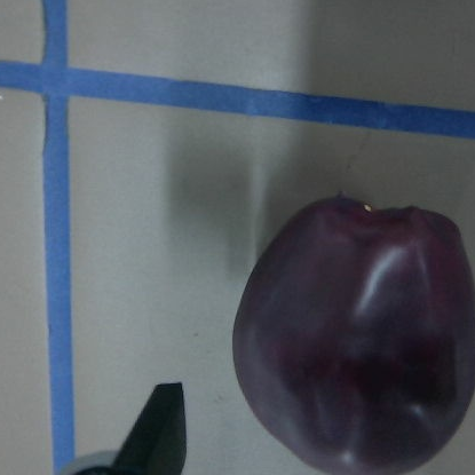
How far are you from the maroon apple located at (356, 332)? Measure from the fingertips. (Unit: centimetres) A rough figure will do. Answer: 2
